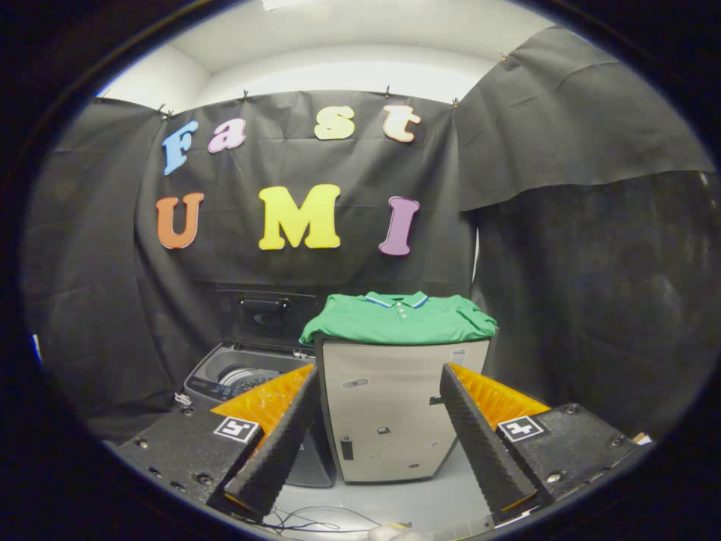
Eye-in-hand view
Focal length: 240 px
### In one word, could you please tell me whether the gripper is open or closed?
Open

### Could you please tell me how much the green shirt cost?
Can't tell from the photo

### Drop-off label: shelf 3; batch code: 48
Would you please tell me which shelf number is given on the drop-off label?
The drop-off label gives shelf 3.

### Straight-line distance, the beige cabinet at x=395, y=406 to the folded green polo shirt at x=400, y=319?
25.2 centimetres

### Okay, the washing machine at x=237, y=376 versus the spot at pixel x=252, y=162: which one's closer to the camera?
the washing machine at x=237, y=376

### Give the depth of the spot at pixel x=423, y=209 relative to the camera.
106.8 centimetres

### How far away does the beige cabinet at x=395, y=406 sit from the point where this was shot?
49.1 centimetres

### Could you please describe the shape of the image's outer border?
Rounded, with dark corners

